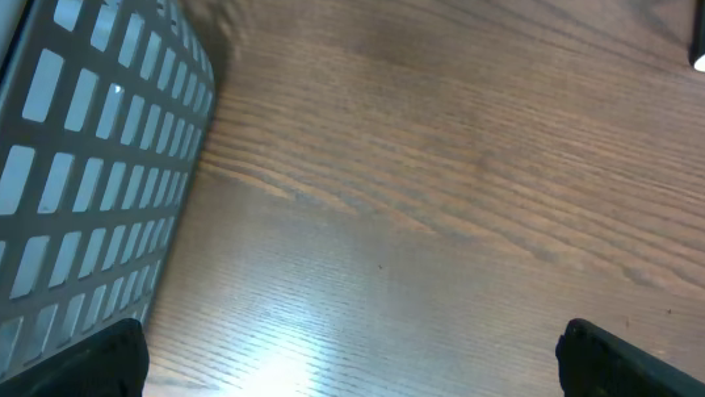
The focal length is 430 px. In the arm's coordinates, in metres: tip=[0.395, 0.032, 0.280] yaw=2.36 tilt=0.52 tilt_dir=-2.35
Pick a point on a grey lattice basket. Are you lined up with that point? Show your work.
Grey lattice basket: pixel (70, 75)
Going straight down, the gripper lands at: (346, 252)
Gap right in the picture ≈ -0.112 m
Gap up in the picture ≈ 0.085 m
Picture right, in the arm's axes = (cos(yaw), sin(yaw)) = (cos(2.36), sin(2.36)) = (-0.710, 0.704)
Picture up, in the arm's axes = (-sin(yaw), cos(yaw)) = (-0.704, -0.710)
Move = gap right × picture right + gap up × picture up = -0.112 × (-0.710, 0.704) + 0.085 × (-0.704, -0.710) = (0.020, -0.139) m
Goal = tip + move = (0.395, 0.032) + (0.020, -0.139) = (0.415, -0.107) m
Length of the move = √(0.020² + (-0.139)²) = 0.140 m
Lined up (within 0.02 m)? 0.140 ≥ 0.02, so no
